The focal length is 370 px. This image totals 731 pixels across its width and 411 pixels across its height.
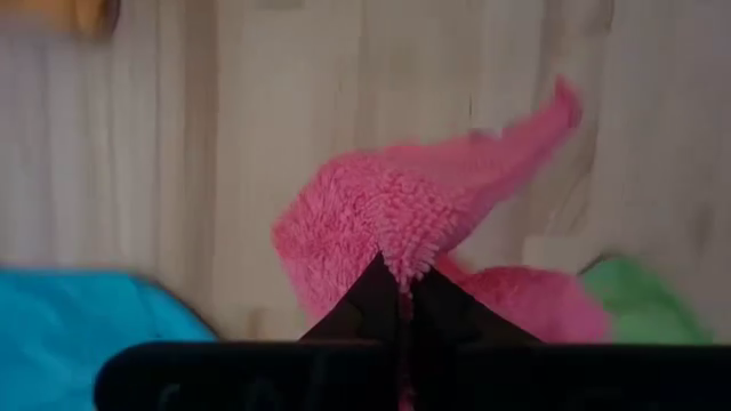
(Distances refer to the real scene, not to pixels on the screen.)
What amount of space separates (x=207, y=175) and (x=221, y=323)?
124mm

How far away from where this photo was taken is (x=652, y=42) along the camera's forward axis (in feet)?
0.88

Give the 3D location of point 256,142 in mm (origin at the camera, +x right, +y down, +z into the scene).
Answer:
(-88, -53, 290)

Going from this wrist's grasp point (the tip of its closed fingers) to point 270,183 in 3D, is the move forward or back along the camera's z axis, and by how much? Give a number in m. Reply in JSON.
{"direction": "forward", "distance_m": 0.183}

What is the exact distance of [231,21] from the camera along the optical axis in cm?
28.0

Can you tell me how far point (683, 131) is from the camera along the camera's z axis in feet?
0.90

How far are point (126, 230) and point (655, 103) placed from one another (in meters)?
0.43

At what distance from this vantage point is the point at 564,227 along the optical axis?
0.28 meters

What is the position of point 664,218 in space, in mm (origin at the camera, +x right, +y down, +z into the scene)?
(227, 7, 281)

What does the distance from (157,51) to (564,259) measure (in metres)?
0.36

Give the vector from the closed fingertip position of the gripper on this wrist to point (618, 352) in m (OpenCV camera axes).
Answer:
(0.014, -0.005, -0.074)

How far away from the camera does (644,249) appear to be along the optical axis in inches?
11.19

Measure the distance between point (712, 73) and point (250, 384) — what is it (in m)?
0.37

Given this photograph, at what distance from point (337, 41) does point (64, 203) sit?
26.1 cm

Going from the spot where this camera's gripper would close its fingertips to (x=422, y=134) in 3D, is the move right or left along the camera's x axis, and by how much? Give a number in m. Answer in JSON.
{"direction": "right", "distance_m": 0.031}

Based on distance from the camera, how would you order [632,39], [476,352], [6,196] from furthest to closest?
1. [6,196]
2. [632,39]
3. [476,352]

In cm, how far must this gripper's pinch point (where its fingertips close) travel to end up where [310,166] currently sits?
19.6

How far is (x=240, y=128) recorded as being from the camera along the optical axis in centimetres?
28.9

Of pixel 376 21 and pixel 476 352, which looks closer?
pixel 476 352

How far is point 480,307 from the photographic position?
7.0 cm

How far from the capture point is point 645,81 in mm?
270

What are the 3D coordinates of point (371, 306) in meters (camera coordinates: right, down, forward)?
(0.001, 0.018, 0.070)

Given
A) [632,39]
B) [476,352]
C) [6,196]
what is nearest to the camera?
[476,352]

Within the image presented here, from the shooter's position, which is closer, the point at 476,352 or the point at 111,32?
the point at 476,352

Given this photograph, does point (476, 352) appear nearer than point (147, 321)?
Yes

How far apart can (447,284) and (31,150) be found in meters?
0.37

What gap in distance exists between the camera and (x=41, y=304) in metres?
0.31
